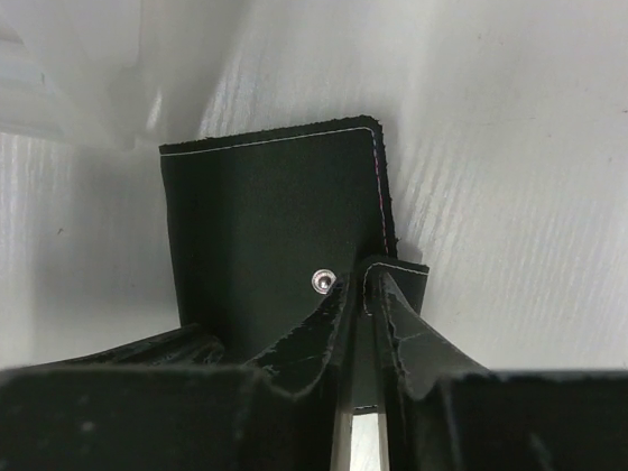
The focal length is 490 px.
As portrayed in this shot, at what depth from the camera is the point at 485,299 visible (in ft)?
0.59

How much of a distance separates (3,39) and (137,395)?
17.6 centimetres

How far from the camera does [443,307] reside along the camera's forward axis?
182 millimetres

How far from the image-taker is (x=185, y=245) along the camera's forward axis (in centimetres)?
17.2

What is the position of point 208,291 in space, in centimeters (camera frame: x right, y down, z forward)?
(-3.6, 1.9, 17.4)

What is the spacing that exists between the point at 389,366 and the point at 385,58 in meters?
0.12

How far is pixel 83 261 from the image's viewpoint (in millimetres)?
187

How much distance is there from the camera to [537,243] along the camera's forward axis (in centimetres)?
17.3

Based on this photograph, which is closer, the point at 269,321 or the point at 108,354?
the point at 108,354

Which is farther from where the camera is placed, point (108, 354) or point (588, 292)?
point (588, 292)

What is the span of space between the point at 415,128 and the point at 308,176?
4.2 cm

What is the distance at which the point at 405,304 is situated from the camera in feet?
0.37

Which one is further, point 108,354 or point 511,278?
point 511,278

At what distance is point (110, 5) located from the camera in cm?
16.2

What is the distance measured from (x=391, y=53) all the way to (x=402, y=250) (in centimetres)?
7.0

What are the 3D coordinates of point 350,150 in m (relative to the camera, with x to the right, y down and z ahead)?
(0.012, -0.027, 0.156)

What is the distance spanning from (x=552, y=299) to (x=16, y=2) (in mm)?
212

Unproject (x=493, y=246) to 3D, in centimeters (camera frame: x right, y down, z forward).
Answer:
(6.7, 0.4, 17.5)

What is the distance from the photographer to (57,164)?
0.18 m

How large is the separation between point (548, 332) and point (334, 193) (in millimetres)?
103

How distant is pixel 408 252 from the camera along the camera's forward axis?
0.18 meters
